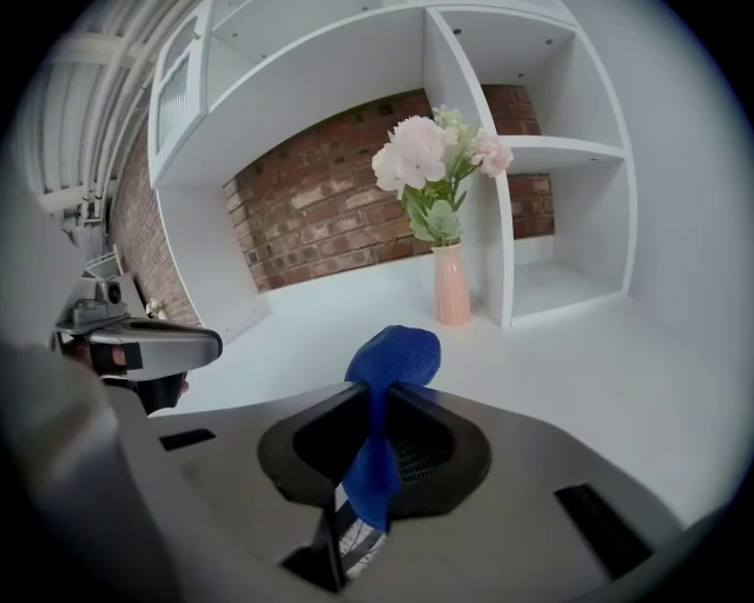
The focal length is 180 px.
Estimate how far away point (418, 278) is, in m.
0.456
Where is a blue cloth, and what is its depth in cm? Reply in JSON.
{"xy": [402, 355], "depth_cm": 11.2}
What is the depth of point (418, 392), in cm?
8.8
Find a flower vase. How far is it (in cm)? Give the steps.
Pixel: (451, 290)
Opposite edges: (435, 286), (467, 284)
Apparent size = √((467 − 435)² + (286 − 284)²) = 32 px
Real size ≈ 4.8 cm
Distance from the camera = focal length × real size / apparent size = 180 × 4.8 / 32 = 27.0 cm
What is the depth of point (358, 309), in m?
0.433
